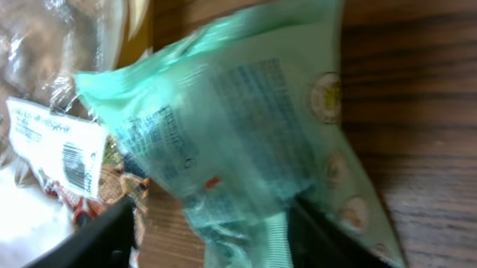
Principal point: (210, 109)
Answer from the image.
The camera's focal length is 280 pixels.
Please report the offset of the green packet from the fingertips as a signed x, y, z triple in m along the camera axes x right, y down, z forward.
(0.003, -0.035, -0.021)
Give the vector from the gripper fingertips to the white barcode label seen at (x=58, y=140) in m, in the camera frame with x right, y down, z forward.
(-0.065, -0.021, 0.026)
